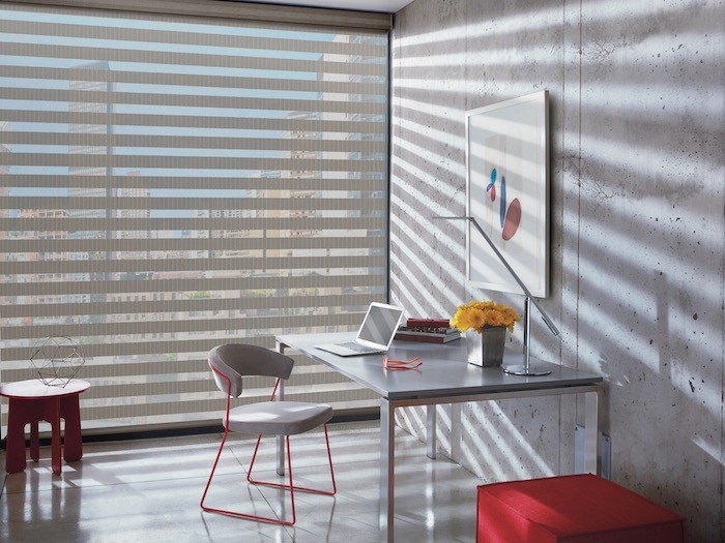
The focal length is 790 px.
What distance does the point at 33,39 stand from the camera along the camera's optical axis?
4703 mm

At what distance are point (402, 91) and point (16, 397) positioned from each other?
2985 millimetres

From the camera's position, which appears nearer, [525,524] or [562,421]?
[525,524]

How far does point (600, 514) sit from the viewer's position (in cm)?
247

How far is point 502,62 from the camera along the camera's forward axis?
3918 millimetres

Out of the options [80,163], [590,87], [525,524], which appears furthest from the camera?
[80,163]

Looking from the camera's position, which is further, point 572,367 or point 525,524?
point 572,367

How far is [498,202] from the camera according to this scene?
154 inches

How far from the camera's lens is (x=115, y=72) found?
15.9 feet

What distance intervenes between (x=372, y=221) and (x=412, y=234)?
446 mm

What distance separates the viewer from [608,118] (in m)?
3.09

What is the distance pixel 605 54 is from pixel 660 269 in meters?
0.90

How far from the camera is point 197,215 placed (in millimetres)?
5031

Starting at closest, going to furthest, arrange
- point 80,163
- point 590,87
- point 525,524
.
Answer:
point 525,524, point 590,87, point 80,163

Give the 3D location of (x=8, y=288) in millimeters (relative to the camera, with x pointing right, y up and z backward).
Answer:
(-2118, -99, -4727)

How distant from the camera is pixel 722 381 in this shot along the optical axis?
2.54 metres

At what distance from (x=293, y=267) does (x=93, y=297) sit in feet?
4.17

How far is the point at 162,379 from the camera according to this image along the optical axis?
499 centimetres

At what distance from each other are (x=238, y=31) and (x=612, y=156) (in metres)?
2.88

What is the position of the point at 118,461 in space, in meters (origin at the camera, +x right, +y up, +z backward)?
(-1.38, -1.08, -4.46)

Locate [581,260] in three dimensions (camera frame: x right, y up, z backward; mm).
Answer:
(910, 47, -3279)

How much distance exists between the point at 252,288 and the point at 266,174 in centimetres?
75
